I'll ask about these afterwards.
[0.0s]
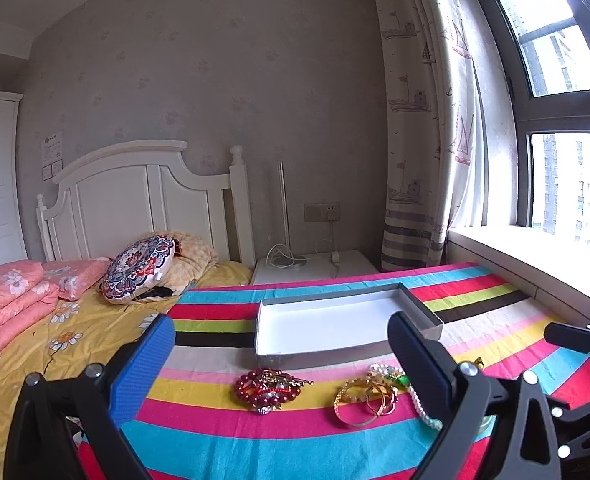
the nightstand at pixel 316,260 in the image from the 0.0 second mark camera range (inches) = 47
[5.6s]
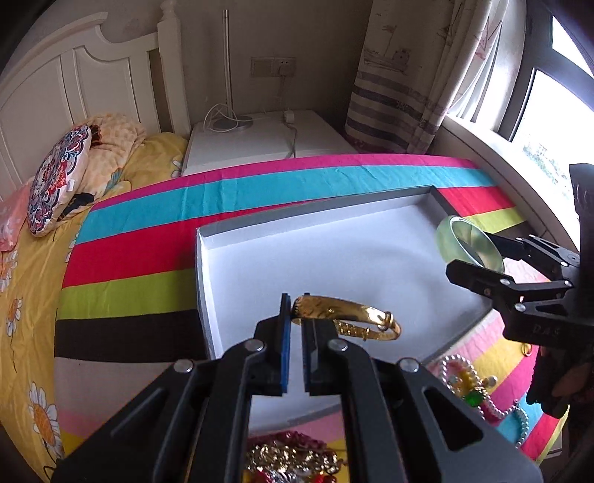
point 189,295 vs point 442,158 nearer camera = point 189,295
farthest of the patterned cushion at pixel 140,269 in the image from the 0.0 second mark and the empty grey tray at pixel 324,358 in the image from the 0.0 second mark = patterned cushion
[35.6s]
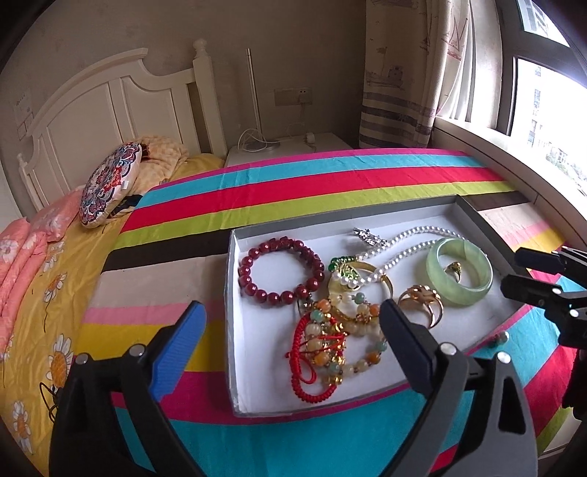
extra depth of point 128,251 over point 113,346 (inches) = 4
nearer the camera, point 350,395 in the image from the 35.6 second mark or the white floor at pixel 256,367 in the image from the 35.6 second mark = point 350,395 in the image from the 35.6 second mark
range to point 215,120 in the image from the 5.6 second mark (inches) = 29
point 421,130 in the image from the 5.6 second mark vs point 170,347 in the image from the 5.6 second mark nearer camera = point 170,347 in the image from the 5.6 second mark
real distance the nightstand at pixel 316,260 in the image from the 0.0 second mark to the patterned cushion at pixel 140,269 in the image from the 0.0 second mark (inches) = 30
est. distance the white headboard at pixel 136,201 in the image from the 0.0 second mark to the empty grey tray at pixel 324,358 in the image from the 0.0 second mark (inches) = 50
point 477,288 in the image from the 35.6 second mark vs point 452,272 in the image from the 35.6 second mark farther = point 452,272 in the image from the 35.6 second mark
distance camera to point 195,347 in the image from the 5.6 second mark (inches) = 6
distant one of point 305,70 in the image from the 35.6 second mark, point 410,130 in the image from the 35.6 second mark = point 305,70 in the image from the 35.6 second mark
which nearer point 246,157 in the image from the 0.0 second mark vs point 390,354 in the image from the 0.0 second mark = point 390,354 in the image from the 0.0 second mark
